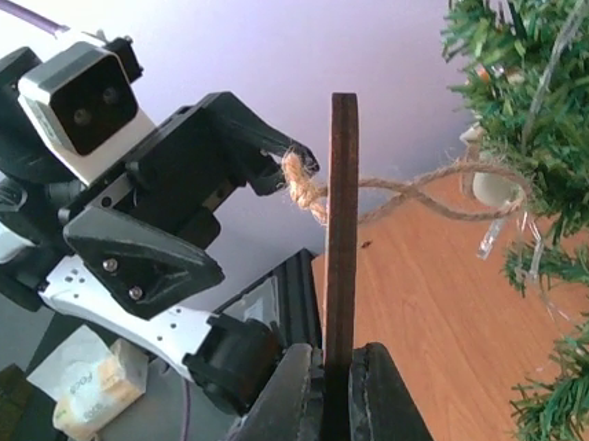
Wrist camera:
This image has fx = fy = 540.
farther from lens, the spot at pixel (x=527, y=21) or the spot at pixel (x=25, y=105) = The spot at pixel (x=25, y=105)
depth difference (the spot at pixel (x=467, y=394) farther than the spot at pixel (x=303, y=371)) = 418 mm
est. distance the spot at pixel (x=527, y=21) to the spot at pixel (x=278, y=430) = 165 mm
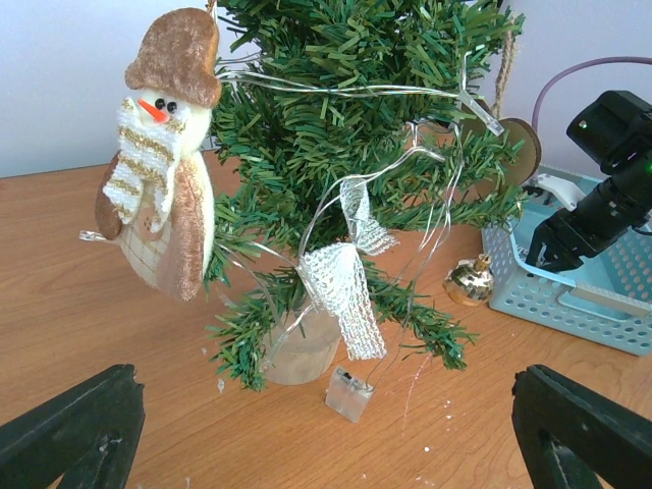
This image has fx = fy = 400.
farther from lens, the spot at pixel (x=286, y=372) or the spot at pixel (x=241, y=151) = The spot at pixel (x=286, y=372)
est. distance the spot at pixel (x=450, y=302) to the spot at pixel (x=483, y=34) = 359 mm
